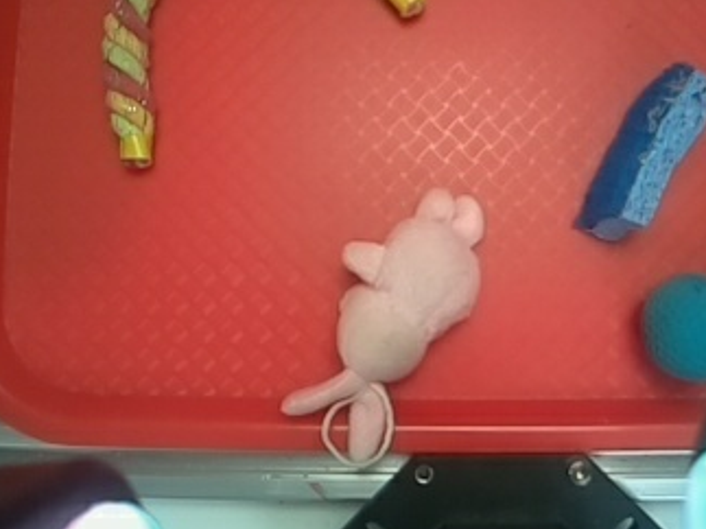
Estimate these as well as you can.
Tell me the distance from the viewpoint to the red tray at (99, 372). 11.7in
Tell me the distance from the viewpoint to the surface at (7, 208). 12.1in
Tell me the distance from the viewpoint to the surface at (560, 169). 11.4in
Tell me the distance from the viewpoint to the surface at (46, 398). 11.5in
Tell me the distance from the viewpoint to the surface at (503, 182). 11.5in
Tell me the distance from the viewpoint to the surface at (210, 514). 11.5in
